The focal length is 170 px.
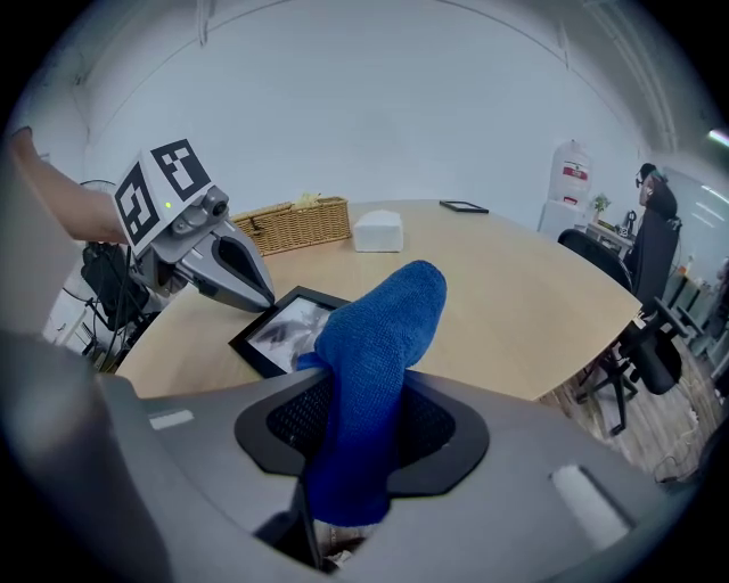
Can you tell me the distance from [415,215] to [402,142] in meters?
0.521

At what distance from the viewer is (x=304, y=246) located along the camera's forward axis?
14.96 inches

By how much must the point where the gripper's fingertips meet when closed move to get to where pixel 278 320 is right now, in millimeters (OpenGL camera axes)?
(-90, 16, -70)

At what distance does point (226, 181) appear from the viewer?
29.11 inches

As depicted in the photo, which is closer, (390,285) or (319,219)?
(390,285)

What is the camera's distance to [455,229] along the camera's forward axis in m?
0.428

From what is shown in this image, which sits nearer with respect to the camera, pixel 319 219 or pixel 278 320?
pixel 278 320

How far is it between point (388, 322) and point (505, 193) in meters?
1.364

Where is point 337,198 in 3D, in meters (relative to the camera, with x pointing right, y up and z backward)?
(-0.075, 0.238, -0.429)

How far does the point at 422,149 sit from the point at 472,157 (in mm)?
319

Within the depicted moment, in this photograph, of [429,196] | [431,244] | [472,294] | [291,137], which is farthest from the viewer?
[429,196]

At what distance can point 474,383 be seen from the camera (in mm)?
112

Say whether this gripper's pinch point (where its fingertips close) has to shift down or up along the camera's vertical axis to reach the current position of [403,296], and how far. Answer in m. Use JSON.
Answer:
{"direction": "up", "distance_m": 0.047}

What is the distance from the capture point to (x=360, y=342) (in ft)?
0.293

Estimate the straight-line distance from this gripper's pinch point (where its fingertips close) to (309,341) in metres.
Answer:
0.066

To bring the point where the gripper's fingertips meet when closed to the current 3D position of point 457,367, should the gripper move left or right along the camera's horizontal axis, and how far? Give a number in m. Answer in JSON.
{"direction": "right", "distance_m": 0.084}

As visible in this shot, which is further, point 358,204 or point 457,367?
point 358,204

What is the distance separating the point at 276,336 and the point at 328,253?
0.720ft

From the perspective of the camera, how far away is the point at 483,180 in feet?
2.746

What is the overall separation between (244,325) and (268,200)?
94.6 centimetres

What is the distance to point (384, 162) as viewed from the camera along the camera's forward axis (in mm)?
786

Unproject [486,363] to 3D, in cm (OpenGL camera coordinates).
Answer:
(10.5, -6.7, -12.4)

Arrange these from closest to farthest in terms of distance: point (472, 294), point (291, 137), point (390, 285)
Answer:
point (390, 285) < point (472, 294) < point (291, 137)

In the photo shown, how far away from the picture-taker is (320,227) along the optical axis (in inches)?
14.63

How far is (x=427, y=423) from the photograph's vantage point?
6.3 cm

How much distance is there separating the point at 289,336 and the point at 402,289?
0.398 feet

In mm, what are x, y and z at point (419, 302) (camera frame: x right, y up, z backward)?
(34, -10, -106)
